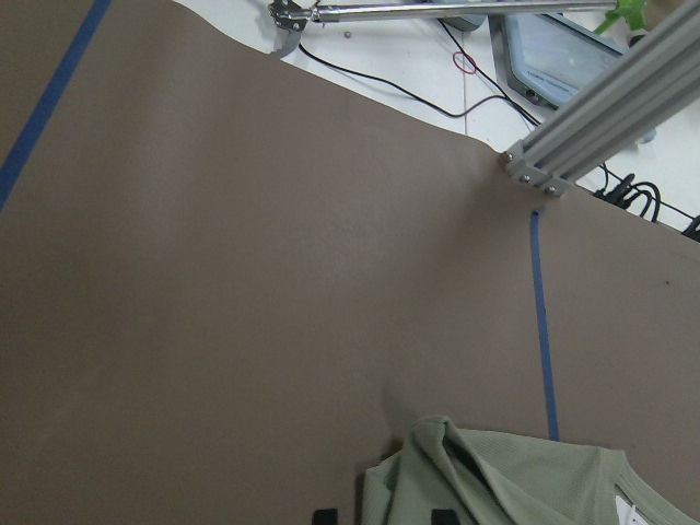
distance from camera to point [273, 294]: 0.336 m
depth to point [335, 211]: 0.388 m
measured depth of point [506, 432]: 0.389 m
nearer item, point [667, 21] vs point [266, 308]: point [266, 308]
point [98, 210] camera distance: 0.303 m
